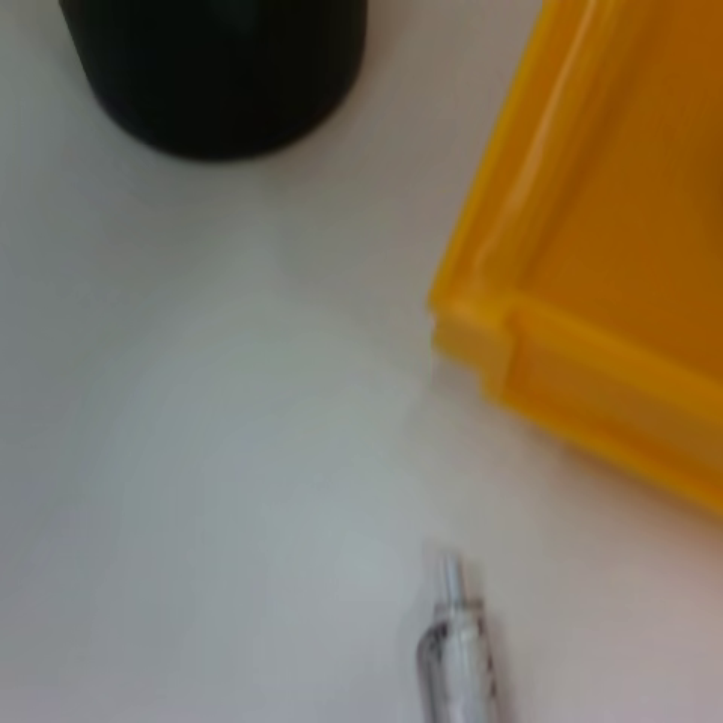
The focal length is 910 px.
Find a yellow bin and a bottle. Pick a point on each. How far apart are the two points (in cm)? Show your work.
Yellow bin: pixel (586, 282), depth: about 22.9 cm
Bottle: pixel (208, 79), depth: about 22.2 cm
Difference in the image plane: about 10.6 cm
Depth difference = 22.9 - 22.2 = 0.7 cm
Straight-line distance = sqrt(difference in the image plane^2 + depth difference^2) = sqrt(10.6^2 + 0.7^2) = 10.6 cm
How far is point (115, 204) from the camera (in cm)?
24.8
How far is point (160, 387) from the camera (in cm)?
23.0
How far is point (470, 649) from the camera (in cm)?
19.9
